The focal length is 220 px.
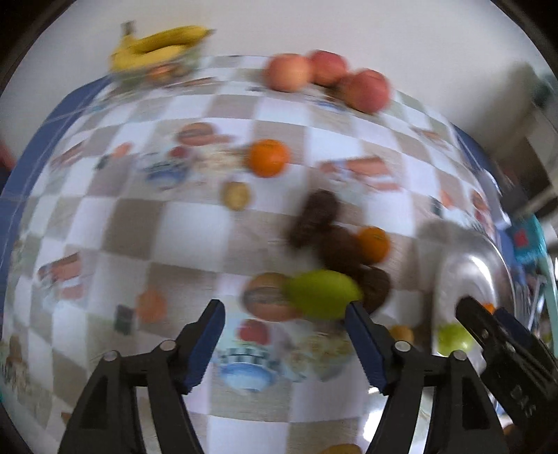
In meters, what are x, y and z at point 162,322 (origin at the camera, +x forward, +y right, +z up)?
(0.148, -0.099, -0.063)

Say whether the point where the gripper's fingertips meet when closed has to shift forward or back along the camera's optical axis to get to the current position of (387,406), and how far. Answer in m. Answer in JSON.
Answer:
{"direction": "back", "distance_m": 0.086}

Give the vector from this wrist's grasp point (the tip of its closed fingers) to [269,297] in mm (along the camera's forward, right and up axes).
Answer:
(40, -11, -7)

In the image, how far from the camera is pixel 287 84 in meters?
0.246

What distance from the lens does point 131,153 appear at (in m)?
0.197

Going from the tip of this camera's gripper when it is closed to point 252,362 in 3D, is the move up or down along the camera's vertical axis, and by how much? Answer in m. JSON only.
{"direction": "down", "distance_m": 0.056}

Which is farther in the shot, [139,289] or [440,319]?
[440,319]

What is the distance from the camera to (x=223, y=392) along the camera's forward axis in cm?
13.7

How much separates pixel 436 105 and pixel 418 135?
0.211 meters

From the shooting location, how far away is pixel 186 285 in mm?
163

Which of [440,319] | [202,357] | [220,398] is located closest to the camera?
[202,357]

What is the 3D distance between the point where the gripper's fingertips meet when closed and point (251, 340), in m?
0.053

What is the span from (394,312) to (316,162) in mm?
174

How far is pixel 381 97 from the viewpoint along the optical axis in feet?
0.783

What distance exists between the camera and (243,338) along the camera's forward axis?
0.156 metres

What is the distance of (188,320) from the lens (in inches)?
6.04

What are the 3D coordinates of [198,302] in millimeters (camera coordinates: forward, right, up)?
(160, -68, -46)

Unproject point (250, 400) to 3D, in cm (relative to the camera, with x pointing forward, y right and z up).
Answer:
(13.8, -2.6, -12.3)

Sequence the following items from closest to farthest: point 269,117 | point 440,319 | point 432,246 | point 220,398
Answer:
point 220,398, point 440,319, point 432,246, point 269,117

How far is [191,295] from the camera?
161mm

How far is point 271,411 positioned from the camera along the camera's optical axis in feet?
0.446

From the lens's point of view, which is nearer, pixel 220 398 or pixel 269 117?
pixel 220 398

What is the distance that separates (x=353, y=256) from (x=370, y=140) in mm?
179

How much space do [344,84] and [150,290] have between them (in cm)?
38.1

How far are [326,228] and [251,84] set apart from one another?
0.898 ft

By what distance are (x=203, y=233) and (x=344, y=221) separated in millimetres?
133

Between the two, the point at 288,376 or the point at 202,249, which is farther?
the point at 202,249
